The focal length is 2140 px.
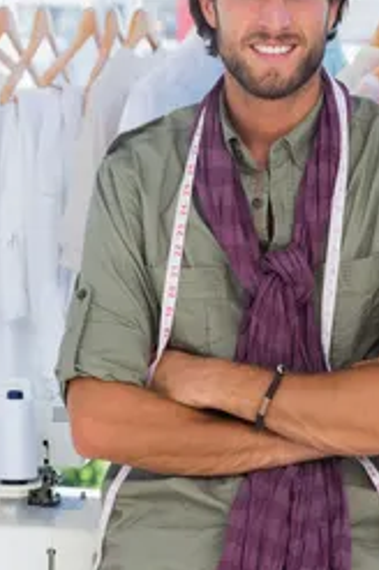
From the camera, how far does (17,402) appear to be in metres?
2.99

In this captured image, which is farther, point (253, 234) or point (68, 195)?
point (68, 195)

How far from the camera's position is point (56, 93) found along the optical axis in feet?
15.1

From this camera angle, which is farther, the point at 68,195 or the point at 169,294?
the point at 68,195

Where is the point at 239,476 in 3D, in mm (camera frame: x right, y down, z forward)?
(61, 236, 2664)

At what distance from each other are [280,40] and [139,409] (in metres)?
0.49

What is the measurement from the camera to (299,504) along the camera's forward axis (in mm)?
2638

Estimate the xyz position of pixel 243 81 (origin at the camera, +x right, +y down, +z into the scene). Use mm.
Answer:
(69, -256, 2696)

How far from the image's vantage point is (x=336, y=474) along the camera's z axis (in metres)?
2.67

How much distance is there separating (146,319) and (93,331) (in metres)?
0.07

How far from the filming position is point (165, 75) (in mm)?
4252

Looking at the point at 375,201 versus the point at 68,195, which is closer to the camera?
the point at 375,201

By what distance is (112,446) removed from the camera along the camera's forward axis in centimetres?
266

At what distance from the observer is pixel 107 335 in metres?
2.68

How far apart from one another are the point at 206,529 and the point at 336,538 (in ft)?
0.52

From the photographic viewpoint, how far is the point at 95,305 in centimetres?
269

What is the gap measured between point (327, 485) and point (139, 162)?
18.7 inches

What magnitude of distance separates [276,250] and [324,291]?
8 centimetres

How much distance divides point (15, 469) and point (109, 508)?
32cm

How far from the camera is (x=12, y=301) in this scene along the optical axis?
15.2ft

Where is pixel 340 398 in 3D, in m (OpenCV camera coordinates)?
(0.18, 0.14, 2.59)
